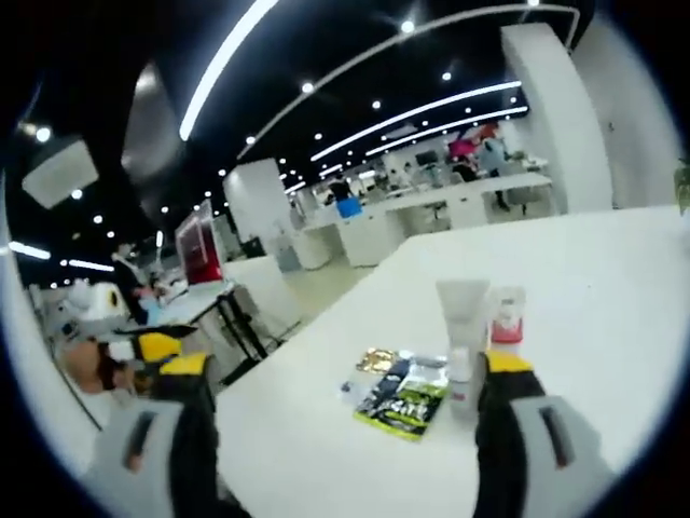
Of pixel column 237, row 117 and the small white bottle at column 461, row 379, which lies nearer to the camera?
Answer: the small white bottle at column 461, row 379
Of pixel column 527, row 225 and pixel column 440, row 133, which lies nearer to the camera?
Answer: pixel column 527, row 225
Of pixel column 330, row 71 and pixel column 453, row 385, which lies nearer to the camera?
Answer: pixel column 453, row 385
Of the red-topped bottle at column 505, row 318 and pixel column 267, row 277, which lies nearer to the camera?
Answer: the red-topped bottle at column 505, row 318
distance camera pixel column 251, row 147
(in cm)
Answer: ~379 cm
